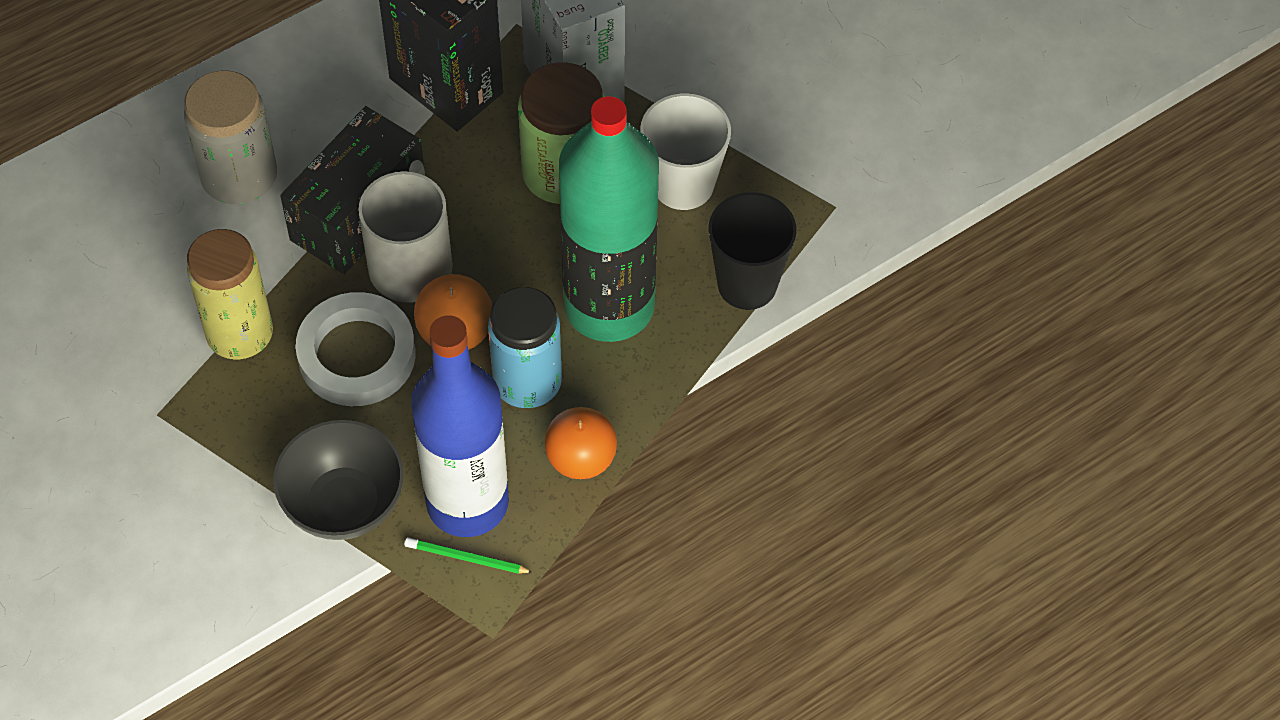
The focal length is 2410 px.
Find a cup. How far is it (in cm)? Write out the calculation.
Pixel: (687, 147)
Endpoints: (676, 94), (705, 201)
Size in the image = sqrt((705 - 676)^2 + (201 - 94)^2) = 111 px
True size ≈ 10.7 cm
Depth = focal length * true size / size in the image = 2410 * 10.7 / 111 = 232.3 cm
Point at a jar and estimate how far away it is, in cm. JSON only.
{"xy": [552, 121], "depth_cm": 225.8}
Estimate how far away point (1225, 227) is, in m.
3.492
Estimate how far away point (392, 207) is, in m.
2.302
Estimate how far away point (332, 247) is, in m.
2.291
